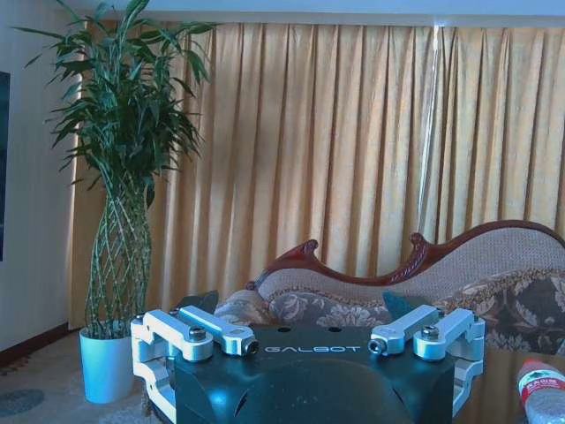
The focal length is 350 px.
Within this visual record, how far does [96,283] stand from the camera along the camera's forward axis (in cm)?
181.2

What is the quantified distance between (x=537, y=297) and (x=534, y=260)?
27.4 centimetres

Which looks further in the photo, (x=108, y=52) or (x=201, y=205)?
(x=201, y=205)

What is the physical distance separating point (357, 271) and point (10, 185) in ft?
7.403

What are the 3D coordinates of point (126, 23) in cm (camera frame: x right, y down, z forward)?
(-77.1, -95.1, 169.0)

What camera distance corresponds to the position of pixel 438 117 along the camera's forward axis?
2349mm

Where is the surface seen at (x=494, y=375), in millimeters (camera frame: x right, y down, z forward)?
(353, 266, 576)

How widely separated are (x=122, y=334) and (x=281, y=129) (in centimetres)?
162.9

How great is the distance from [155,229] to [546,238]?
240.6cm

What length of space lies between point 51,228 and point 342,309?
6.808ft

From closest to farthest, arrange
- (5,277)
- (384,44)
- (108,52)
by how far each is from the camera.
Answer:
(108,52) → (5,277) → (384,44)

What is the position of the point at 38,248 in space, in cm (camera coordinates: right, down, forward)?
(-164.2, 21.1, 230.6)

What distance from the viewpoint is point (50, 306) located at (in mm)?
2447

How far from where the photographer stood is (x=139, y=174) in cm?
184.3

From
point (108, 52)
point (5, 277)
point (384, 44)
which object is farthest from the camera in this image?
point (384, 44)

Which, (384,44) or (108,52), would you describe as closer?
(108,52)

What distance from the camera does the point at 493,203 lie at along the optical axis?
2.345 meters

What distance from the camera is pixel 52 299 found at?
246.0 centimetres

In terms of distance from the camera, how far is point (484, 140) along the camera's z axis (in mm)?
2352

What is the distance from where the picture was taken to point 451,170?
2370 mm

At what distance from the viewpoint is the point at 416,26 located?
233.7cm

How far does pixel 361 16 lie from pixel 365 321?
75.06 inches

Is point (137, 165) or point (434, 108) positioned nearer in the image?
point (137, 165)
